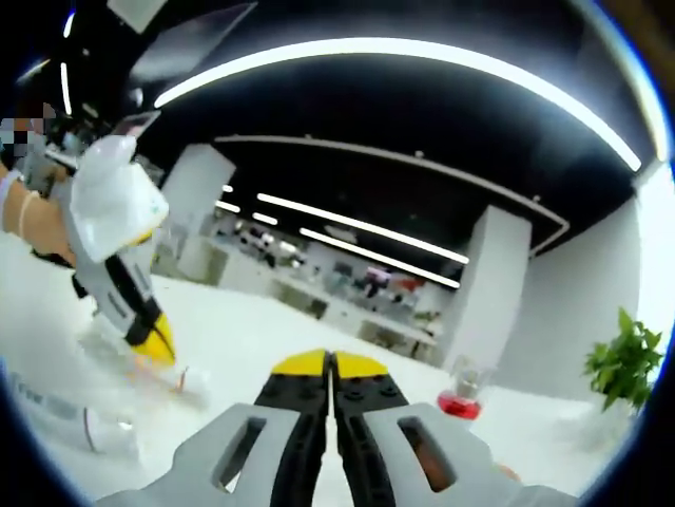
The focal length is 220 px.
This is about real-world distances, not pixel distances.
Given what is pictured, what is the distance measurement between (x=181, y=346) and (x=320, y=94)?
2761mm

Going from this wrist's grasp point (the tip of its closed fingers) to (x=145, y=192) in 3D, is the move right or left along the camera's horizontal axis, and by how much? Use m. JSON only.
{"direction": "left", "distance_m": 0.141}

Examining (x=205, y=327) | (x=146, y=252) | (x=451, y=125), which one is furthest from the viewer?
(x=451, y=125)

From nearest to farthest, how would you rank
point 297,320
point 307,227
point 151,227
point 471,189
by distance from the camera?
1. point 151,227
2. point 297,320
3. point 471,189
4. point 307,227

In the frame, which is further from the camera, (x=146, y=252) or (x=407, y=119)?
(x=407, y=119)

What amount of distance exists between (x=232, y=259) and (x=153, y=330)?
3.004 meters

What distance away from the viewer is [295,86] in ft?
6.930

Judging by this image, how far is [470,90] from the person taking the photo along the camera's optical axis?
51.57 inches

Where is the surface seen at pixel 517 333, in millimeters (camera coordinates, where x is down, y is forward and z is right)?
(1255, 2463, 2882)

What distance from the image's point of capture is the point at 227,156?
13.344 feet

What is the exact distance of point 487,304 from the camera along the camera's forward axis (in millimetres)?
2116

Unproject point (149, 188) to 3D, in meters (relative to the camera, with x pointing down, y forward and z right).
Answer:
(-0.046, 0.115, -0.131)

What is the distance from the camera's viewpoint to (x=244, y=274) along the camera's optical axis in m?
2.785

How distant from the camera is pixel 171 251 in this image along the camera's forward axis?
9.056ft

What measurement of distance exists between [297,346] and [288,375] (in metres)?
0.490

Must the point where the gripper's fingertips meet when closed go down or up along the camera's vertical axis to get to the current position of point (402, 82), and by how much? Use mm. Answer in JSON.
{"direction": "up", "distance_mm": 1689}

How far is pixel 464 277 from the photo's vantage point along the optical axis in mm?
2699

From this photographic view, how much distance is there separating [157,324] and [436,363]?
2.856 metres

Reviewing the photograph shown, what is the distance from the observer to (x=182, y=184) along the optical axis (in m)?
3.501

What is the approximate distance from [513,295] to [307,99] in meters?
3.462

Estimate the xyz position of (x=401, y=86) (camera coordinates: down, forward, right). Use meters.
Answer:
(-1.621, 1.659, 0.658)

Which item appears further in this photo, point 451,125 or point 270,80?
point 270,80

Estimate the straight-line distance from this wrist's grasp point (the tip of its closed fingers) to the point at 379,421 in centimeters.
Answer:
7.8

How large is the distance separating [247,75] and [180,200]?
2.658 meters

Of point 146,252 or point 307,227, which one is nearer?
point 146,252

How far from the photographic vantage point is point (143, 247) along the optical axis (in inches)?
53.15

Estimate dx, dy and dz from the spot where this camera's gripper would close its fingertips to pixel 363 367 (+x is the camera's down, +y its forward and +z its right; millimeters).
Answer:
(-5, -38, 2)
